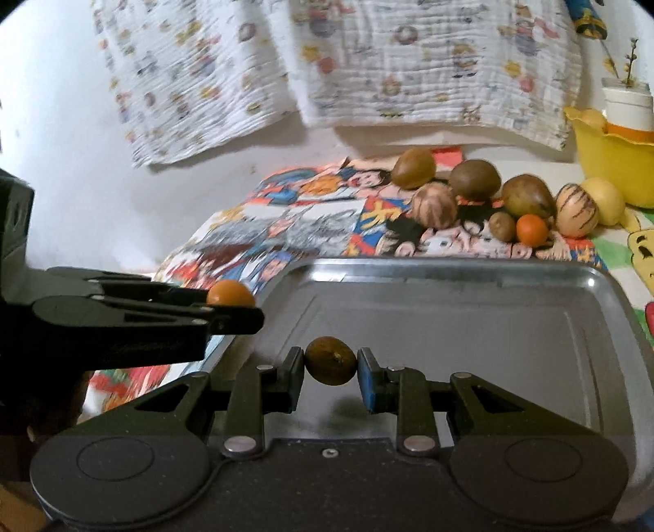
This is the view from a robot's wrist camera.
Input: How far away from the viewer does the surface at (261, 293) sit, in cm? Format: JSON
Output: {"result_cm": 27.1}
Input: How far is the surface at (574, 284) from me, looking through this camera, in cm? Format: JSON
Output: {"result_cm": 18.7}
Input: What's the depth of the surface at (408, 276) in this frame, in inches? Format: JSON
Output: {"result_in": 9.9}
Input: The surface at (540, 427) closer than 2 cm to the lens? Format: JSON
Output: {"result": false}
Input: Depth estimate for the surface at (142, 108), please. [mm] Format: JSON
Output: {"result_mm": 538}
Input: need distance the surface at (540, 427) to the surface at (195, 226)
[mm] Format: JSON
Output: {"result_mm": 838}
